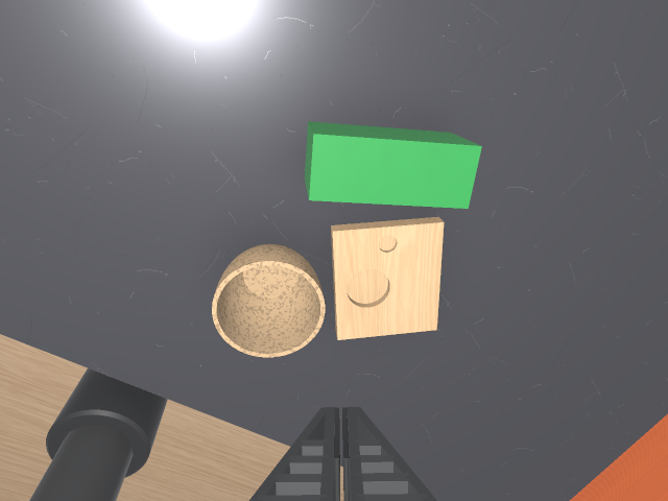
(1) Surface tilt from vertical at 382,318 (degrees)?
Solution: 90°
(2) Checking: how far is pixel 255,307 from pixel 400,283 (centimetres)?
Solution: 12.4cm
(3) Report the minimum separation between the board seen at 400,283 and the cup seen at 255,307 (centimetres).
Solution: 1.9cm
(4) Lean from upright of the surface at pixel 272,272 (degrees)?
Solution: 90°
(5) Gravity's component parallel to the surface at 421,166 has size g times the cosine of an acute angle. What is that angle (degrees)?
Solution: 90°
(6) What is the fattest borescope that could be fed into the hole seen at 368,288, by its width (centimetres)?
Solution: 3.7cm
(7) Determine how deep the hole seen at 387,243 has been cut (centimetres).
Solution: 0.4cm
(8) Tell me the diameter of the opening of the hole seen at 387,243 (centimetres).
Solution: 1.5cm
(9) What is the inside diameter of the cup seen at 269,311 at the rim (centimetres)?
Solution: 7.4cm
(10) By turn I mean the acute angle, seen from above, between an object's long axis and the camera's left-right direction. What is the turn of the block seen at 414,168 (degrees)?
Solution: 5°
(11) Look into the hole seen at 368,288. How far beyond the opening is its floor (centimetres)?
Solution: 0.7cm
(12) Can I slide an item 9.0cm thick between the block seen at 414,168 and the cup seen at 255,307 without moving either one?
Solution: no
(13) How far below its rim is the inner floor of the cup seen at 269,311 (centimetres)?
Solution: 5.9cm
